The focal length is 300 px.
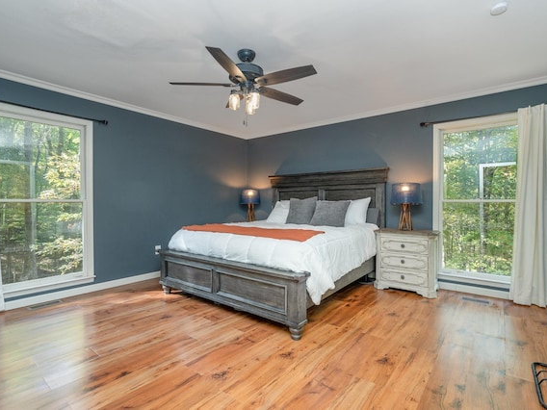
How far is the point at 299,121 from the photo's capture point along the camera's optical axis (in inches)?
197

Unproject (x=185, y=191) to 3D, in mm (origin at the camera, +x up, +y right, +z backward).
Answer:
(231, -1453, -4956)

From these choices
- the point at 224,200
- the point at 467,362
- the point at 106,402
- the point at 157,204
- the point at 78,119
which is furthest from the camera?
the point at 224,200

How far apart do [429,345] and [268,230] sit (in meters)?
1.86

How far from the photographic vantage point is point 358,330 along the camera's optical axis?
2.62 metres

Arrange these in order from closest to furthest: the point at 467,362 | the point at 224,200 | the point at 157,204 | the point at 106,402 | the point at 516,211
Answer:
1. the point at 106,402
2. the point at 467,362
3. the point at 516,211
4. the point at 157,204
5. the point at 224,200

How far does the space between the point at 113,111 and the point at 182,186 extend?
4.73 feet

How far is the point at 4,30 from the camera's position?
2387 millimetres

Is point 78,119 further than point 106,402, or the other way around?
point 78,119

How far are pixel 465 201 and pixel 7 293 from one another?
543cm

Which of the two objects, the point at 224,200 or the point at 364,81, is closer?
the point at 364,81

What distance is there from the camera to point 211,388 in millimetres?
1841

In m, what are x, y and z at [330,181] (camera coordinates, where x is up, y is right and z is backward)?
(0.38, 0.93, -4.76)

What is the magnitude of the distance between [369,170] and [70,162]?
13.2 ft

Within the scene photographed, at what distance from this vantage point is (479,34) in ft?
7.67

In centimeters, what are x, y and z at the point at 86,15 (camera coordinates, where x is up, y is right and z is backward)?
(136, -135, -218)

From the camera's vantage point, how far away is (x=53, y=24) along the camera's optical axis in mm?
2295

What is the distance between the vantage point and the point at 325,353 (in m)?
2.24

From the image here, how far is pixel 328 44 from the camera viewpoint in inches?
98.8

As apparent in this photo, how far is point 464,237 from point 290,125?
3207 mm

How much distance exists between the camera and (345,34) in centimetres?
235

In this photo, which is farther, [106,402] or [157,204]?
[157,204]

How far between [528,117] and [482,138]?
0.55 metres
